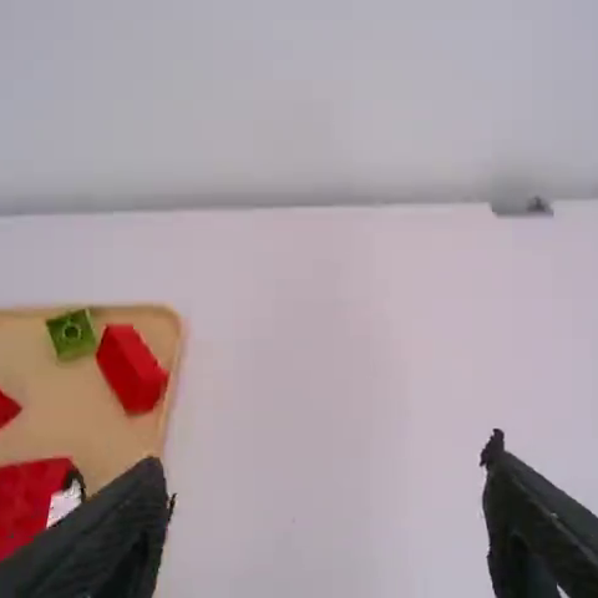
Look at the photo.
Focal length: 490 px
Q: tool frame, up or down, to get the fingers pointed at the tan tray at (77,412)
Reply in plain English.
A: To aim directly at the tan tray at (77,412), the end effector must shift, in its own frame, down.
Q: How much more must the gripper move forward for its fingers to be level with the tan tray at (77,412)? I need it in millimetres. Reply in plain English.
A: Only counting the approach direction, the tan tray at (77,412) is forward of the fingertip plane by 204 mm.
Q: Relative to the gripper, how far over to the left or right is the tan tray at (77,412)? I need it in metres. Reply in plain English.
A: The left/right displacement of the tan tray at (77,412) relative to the tool tip is 0.175 m left.
